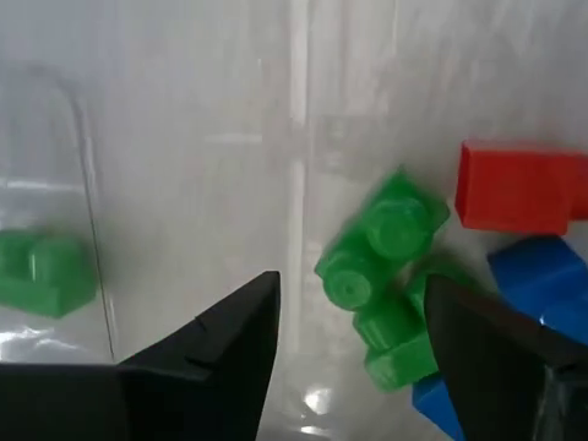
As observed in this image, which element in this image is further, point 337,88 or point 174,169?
point 174,169

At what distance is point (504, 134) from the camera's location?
0.17 meters

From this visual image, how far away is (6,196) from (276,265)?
18.4 cm

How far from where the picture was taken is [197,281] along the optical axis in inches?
9.58

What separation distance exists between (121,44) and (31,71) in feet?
0.20

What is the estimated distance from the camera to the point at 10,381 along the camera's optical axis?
0.116ft

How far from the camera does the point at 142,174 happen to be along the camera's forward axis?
9.02 inches

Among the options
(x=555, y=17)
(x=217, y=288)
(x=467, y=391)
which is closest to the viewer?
(x=467, y=391)

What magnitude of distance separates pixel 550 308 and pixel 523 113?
0.273 feet

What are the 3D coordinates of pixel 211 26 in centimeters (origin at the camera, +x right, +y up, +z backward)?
(-4.0, 9.4, -19.3)

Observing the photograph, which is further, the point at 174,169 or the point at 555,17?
the point at 174,169

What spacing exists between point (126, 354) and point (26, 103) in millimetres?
173

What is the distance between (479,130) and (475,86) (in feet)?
0.06

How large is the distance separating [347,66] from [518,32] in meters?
0.07

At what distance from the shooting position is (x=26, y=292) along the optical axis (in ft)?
0.77

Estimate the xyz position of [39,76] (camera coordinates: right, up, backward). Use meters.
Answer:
(-0.143, 0.081, -0.226)

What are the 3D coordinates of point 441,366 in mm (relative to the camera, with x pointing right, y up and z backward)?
(34, -34, -89)

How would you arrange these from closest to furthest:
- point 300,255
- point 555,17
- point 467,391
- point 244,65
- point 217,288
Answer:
point 467,391, point 555,17, point 244,65, point 300,255, point 217,288

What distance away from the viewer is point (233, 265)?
0.763 feet

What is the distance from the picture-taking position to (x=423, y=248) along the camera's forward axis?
0.551 ft

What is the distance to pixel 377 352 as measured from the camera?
0.620ft

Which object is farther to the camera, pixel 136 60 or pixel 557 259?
pixel 136 60

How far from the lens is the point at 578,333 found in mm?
144
